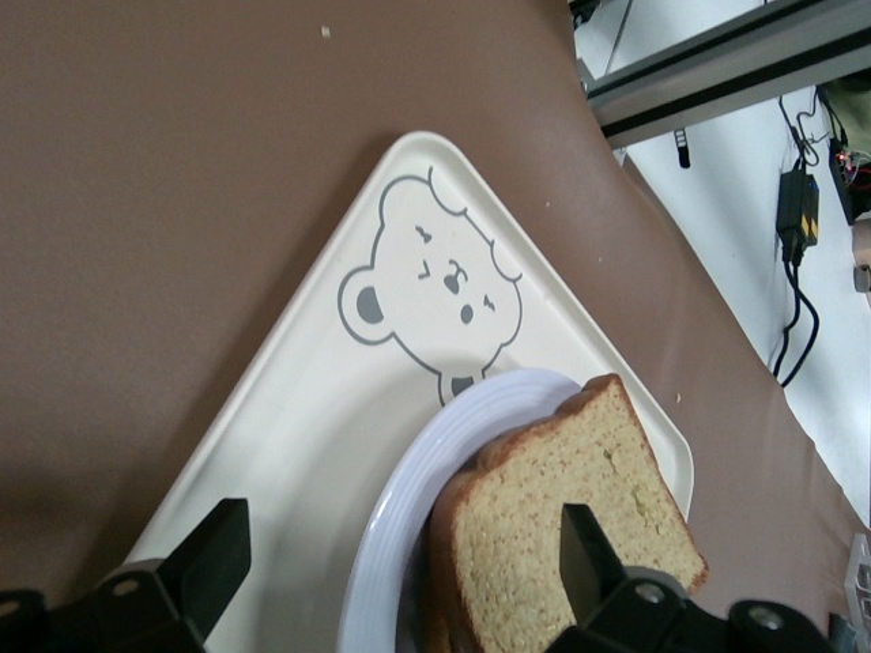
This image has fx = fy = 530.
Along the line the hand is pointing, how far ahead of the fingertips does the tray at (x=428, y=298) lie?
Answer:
0.105 m
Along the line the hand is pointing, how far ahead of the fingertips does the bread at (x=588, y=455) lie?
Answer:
0.083 m
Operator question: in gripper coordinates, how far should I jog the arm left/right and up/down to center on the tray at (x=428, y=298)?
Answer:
right 0.004 m; up 0.070 m
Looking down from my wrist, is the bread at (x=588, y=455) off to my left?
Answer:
no
